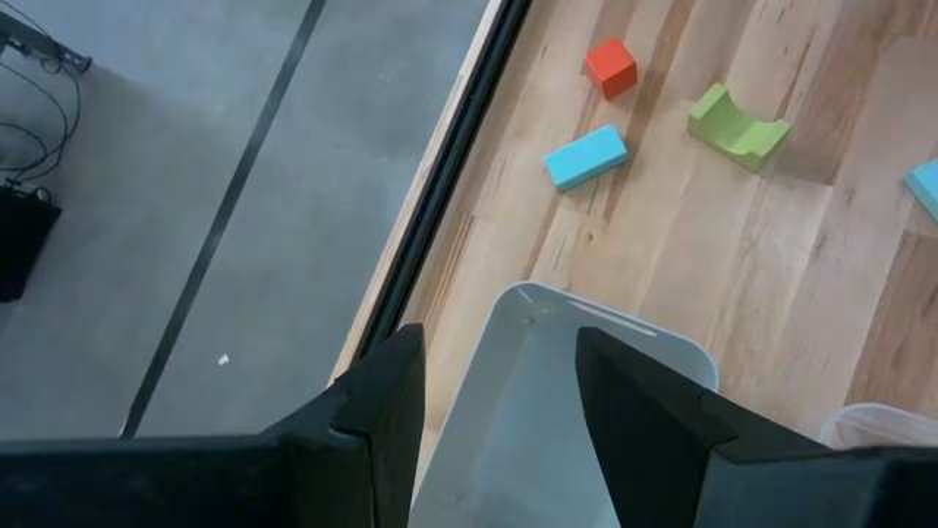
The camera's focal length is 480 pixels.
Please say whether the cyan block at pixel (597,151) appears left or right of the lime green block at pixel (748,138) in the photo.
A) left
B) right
A)
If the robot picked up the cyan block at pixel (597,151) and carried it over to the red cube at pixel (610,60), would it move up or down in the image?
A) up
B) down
A)
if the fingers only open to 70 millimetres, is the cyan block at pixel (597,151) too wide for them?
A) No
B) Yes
A)
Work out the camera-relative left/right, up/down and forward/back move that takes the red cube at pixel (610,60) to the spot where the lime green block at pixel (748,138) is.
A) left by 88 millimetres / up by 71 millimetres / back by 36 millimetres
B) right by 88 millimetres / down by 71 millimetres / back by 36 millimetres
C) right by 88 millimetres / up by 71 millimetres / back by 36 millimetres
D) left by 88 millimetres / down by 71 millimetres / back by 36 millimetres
B)
